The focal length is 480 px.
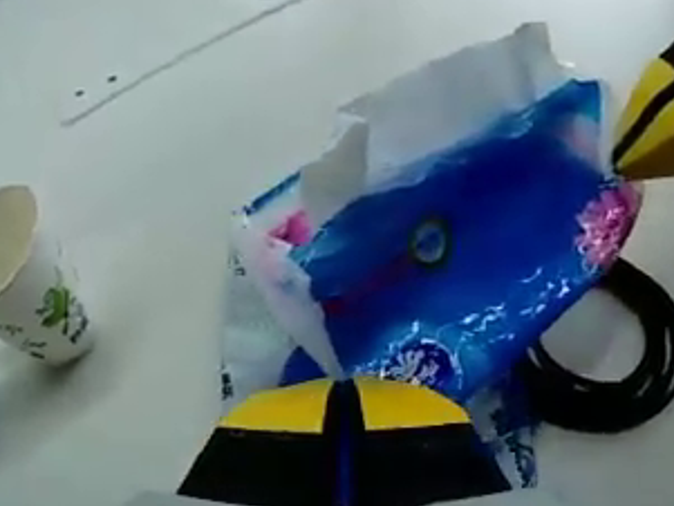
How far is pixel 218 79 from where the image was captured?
1.228ft

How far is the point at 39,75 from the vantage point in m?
0.419

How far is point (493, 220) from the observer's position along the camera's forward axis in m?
0.156

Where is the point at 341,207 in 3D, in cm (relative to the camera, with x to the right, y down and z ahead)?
(0.1, -1.3, 13.4)

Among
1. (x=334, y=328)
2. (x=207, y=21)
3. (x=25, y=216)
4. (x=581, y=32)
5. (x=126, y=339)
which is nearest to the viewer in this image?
(x=334, y=328)

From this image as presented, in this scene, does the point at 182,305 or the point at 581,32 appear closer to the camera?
the point at 182,305

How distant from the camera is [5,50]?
0.474 meters

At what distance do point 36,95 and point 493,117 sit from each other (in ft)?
1.478

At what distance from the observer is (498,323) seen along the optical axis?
15.0cm

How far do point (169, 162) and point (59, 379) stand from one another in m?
0.170

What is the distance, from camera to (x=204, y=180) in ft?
1.002

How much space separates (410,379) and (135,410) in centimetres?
15.3

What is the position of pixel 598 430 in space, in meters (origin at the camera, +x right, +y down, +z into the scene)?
(0.124, 0.090, 0.192)

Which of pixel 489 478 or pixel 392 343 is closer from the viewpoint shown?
pixel 489 478

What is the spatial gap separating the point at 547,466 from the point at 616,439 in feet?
0.127

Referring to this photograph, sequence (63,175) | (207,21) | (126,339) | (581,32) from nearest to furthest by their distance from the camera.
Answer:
(126,339) → (63,175) → (581,32) → (207,21)

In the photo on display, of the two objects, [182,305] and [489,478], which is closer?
[489,478]

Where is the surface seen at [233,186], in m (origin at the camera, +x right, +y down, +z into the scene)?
(-0.067, -0.042, 0.301)

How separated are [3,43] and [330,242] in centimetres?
64.6

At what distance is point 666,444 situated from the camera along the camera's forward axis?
182 millimetres

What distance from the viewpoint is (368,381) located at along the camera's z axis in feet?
0.365

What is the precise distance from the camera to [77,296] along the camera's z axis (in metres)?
0.222

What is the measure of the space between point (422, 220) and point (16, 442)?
24.1 centimetres
